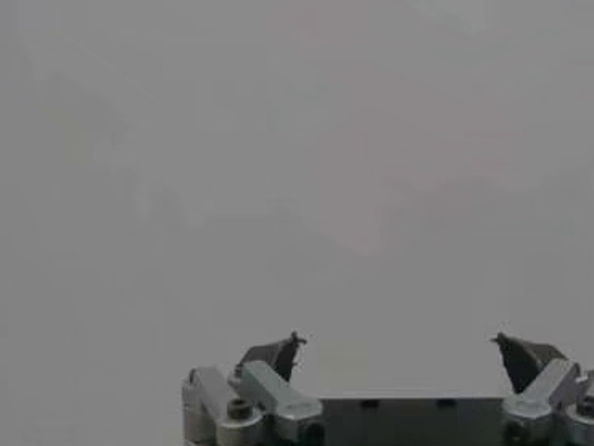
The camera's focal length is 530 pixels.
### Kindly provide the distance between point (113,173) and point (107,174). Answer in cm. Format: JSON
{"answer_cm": 0.7}

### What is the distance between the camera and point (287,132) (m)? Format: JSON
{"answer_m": 0.627}

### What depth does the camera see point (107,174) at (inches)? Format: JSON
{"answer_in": 24.3}

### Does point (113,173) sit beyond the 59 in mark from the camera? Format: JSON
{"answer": false}

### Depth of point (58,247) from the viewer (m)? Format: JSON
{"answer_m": 0.610}

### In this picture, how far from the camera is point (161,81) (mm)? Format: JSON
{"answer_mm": 626}

